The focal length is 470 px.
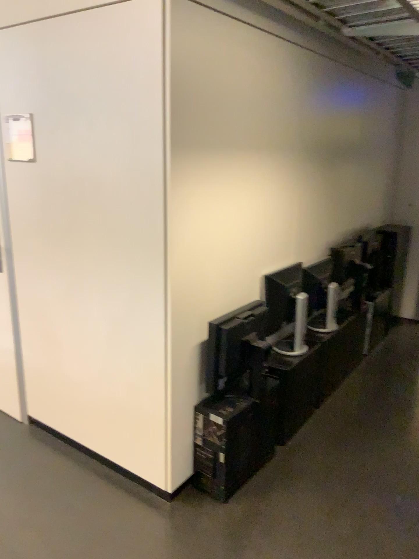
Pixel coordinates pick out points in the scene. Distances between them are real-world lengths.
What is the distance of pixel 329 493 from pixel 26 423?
5.67 ft

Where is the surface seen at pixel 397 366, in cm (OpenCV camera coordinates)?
(141, 70, 349)

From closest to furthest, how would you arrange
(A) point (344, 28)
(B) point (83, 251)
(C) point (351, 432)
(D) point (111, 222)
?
1. (D) point (111, 222)
2. (B) point (83, 251)
3. (A) point (344, 28)
4. (C) point (351, 432)

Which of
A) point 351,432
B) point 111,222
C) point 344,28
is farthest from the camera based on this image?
point 351,432

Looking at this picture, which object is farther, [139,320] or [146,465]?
[146,465]

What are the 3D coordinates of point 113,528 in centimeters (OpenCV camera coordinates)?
(-41, 109, 199)

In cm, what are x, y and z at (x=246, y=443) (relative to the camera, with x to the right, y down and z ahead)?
(18, 83, 227)

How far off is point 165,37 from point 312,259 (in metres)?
1.80

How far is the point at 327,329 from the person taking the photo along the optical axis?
9.88ft

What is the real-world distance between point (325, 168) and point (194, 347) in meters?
1.60

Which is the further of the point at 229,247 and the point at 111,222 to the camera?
the point at 229,247

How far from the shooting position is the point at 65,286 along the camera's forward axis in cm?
226

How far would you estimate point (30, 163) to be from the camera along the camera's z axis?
2238 millimetres

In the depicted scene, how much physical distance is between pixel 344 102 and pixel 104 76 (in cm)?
182

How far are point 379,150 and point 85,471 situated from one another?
305 cm

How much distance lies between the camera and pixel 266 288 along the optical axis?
242cm

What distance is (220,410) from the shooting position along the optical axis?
212 centimetres

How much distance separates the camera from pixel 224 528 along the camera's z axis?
200 cm

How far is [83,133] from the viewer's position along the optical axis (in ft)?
6.46

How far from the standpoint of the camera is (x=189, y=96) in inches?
71.0

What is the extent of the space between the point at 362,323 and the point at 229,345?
1.54 meters

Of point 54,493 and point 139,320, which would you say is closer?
point 139,320

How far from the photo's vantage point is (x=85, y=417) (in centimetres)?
240
